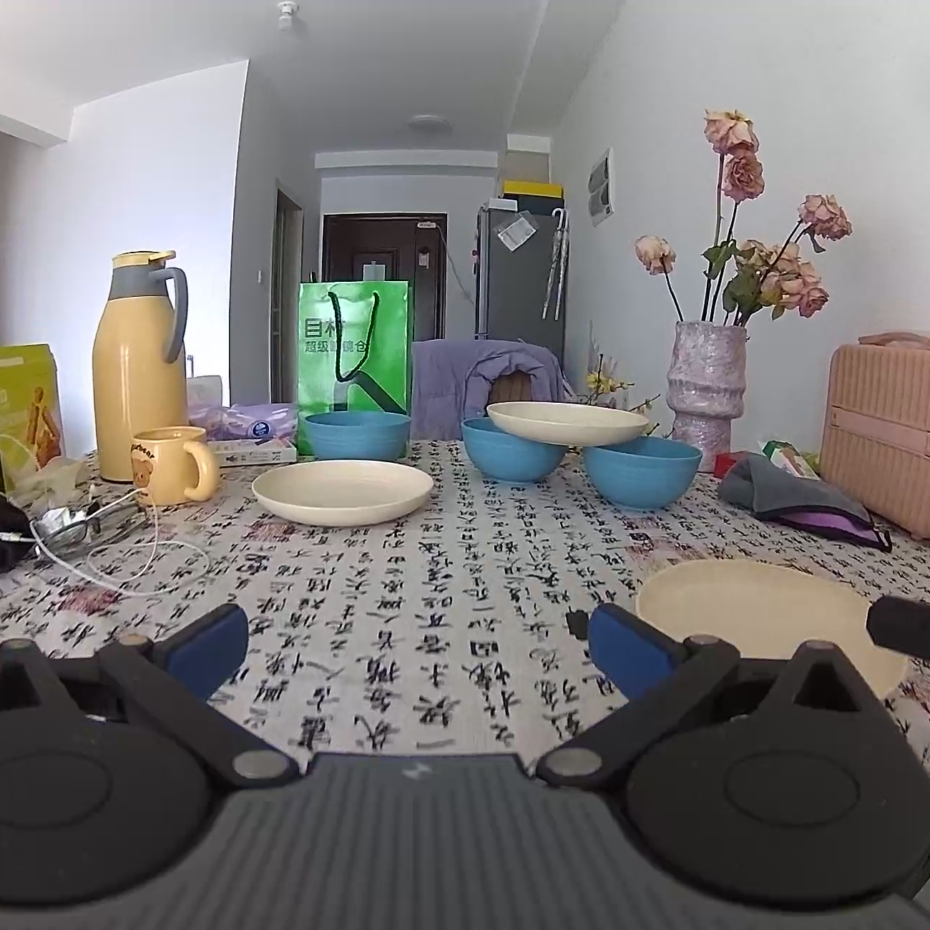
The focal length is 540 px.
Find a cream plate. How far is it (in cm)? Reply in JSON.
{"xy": [765, 608], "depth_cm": 33.2}
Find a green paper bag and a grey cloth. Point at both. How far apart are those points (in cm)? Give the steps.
Green paper bag: at (355, 328), depth ≈ 76.4 cm
Grey cloth: at (455, 373), depth ≈ 142.9 cm
Offset in the image plane ≈ 20.0 cm
Depth offset = 142.9 − 76.4 = 66.5 cm
Total distance = √(offset in the image plane² + depth offset²) = √(20.0² + 66.5²) = 69.4 cm
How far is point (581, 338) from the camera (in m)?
2.767
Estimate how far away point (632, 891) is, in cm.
3.7
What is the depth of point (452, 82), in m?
2.741
